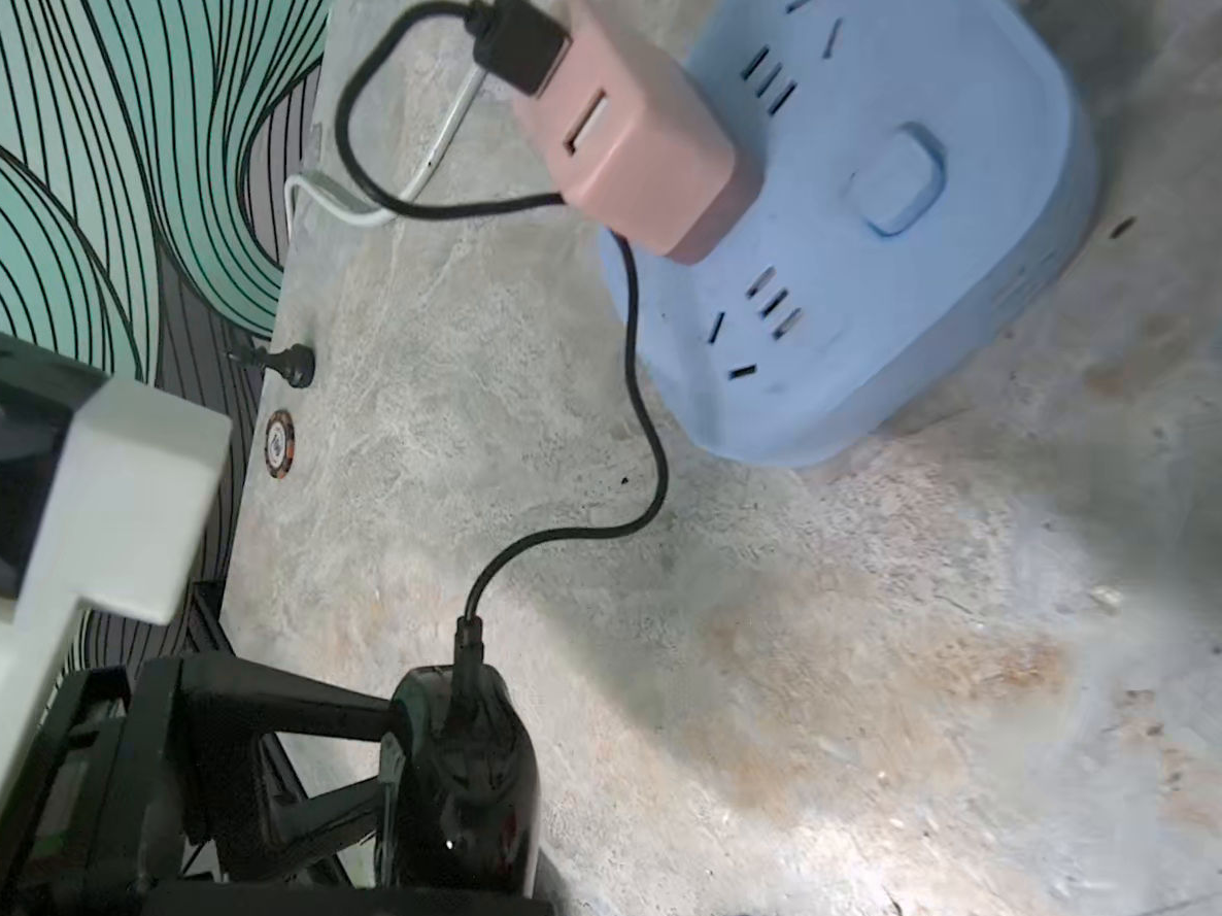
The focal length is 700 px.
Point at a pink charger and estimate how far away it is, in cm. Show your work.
Pixel: (649, 167)
Opposite edges: (548, 77), (739, 217)
Apparent size = √((739 − 548)² + (217 − 77)²) = 237 px
Real size ≈ 5.1 cm
Distance = focal length × real size / apparent size = 700 × 5.1 / 237 = 15.1 cm
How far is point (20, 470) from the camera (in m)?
0.098
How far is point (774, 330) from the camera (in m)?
0.157
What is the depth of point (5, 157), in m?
0.369
